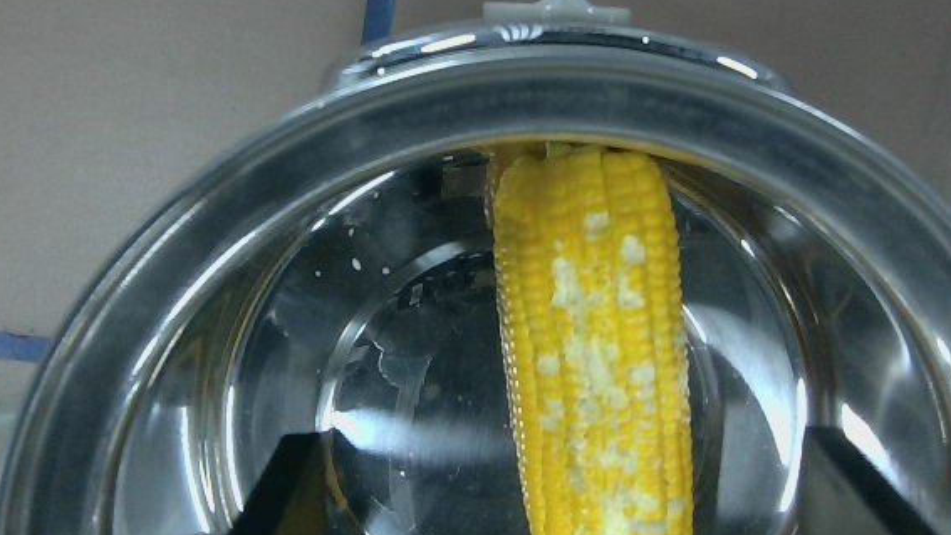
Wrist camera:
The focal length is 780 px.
[request] Give the horizontal offset in the image from the fingertips to the corn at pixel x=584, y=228.
[reply] Just about 0.9 cm to the right.
[request] Robot, how far forward along the approach axis is the corn from your fingertips?
[reply] About 3.6 cm.
[request] Along the gripper frame's vertical axis, how far is the corn from where the gripper points?
[reply] Nudge it 3.9 cm up.
